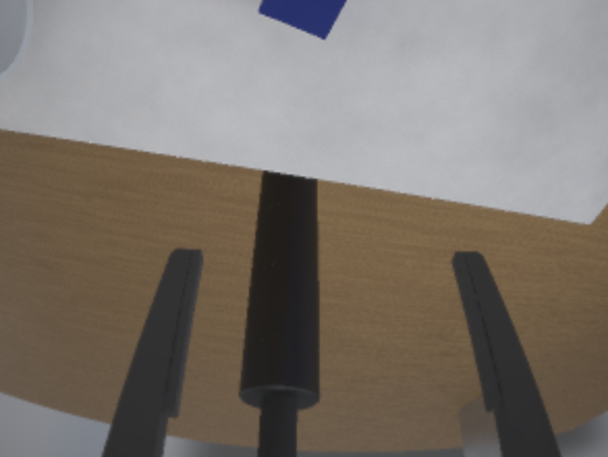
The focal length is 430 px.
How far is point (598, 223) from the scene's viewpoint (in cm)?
132.2

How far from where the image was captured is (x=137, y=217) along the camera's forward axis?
51.06 inches

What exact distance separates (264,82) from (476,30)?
0.10m

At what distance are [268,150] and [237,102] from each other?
0.104 feet

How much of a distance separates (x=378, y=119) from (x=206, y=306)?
1.61 m

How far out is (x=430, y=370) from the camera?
225.4 centimetres

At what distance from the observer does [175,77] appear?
180mm

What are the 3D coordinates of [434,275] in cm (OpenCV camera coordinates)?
(48.3, 17.8, 152.5)

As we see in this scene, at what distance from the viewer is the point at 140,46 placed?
0.17 metres

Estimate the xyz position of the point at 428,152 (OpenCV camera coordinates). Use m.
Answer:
(0.065, -0.039, 0.212)

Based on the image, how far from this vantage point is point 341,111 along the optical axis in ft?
0.64

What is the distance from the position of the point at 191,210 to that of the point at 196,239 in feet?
0.46

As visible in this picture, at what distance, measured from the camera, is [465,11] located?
154 mm

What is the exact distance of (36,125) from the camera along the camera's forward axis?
19.7cm

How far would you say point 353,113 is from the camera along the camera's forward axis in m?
0.20

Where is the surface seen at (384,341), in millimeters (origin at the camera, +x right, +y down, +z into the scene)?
(379, 536, 1939)
